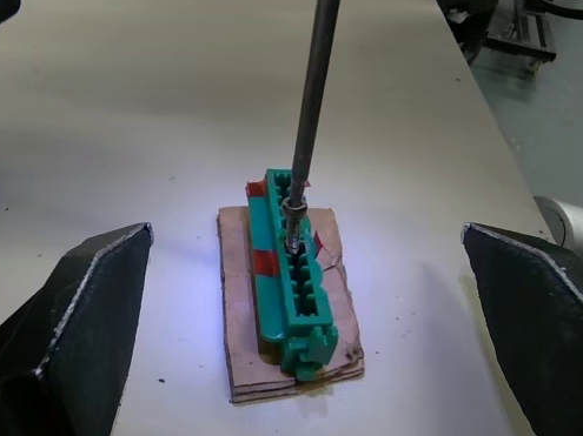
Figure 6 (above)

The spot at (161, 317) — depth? It's roughly 0.100 m from the lens.
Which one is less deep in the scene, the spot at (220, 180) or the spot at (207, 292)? The spot at (207, 292) sits closer.
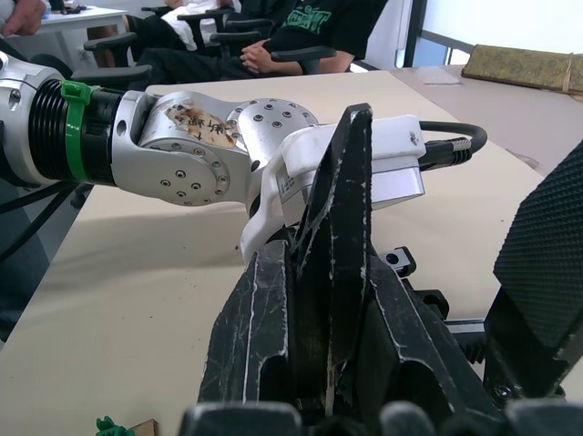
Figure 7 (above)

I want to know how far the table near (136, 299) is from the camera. It's about 0.206 m away.
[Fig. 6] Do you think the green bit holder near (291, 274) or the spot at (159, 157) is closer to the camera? The green bit holder near (291, 274) is nearer.
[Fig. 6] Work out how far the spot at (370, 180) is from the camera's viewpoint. I'd say 0.139 m.
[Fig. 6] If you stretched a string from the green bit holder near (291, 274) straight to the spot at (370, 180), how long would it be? Around 0.053 m, point to point.
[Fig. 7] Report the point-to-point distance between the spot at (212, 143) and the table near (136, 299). Best guess: 0.100 m.
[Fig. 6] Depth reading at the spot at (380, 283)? 0.112 m from the camera.
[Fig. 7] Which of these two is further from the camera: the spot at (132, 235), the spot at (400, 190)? The more distant is the spot at (132, 235).
